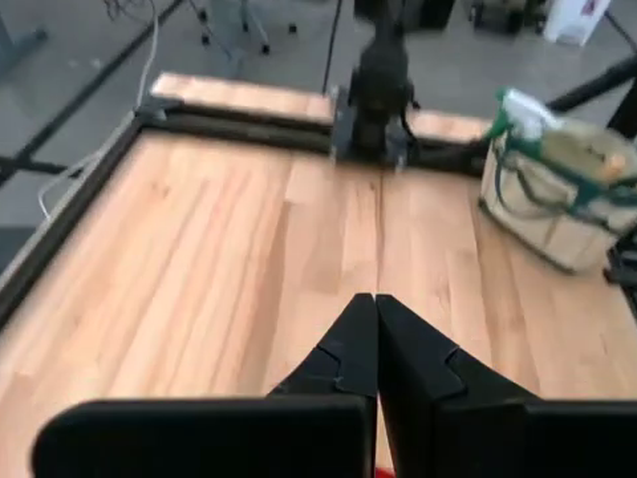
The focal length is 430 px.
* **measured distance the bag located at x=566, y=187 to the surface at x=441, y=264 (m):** 0.175
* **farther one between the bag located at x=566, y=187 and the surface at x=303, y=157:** surface at x=303, y=157
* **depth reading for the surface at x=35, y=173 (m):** 1.847
